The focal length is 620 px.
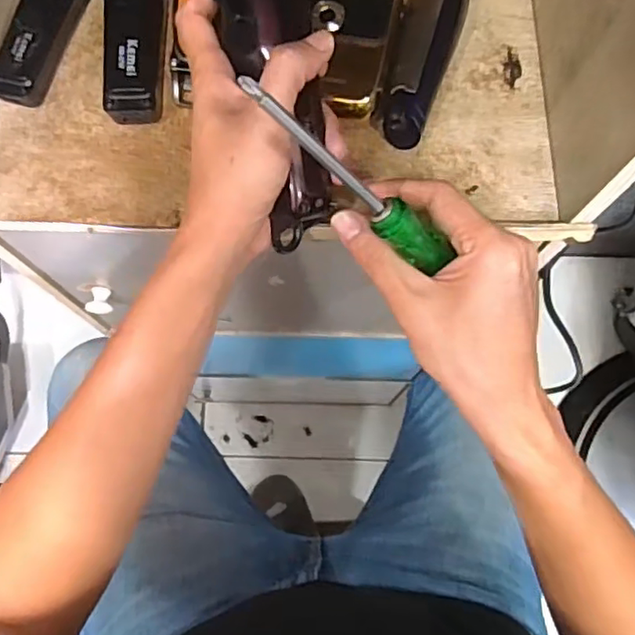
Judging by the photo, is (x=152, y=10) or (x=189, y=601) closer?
(x=152, y=10)

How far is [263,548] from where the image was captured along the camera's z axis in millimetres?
599

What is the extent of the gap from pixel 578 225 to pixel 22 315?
1190 mm

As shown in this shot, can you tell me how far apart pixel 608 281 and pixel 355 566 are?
2.938 feet

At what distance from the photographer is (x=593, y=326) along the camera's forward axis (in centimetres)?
128.1

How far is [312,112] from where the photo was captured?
0.34m

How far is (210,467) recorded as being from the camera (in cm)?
68.8

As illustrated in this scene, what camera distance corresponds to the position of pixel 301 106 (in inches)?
13.05

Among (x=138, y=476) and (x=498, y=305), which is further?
(x=138, y=476)

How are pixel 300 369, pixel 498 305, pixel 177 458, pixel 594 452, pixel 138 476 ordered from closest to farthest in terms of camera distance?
pixel 498 305, pixel 138 476, pixel 177 458, pixel 300 369, pixel 594 452

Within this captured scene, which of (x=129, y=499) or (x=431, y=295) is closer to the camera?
(x=431, y=295)

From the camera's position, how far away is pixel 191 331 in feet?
1.16

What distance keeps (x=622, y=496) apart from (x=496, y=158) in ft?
3.16

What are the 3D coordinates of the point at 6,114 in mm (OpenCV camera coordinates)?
(-214, -140, 409)

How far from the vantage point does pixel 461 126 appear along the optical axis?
0.41 metres

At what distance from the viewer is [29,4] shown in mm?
392

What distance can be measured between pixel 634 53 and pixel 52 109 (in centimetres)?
35.5

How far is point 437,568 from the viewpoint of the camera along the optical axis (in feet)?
2.01

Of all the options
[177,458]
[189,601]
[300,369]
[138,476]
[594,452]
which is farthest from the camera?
[594,452]

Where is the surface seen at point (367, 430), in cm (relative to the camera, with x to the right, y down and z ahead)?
(9.6, 21.6, 122.3)

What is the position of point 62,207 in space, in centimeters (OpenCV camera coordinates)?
(-16.6, -7.2, 39.1)

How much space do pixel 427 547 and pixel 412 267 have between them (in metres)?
0.38

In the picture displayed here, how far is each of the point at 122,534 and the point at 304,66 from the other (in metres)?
0.29
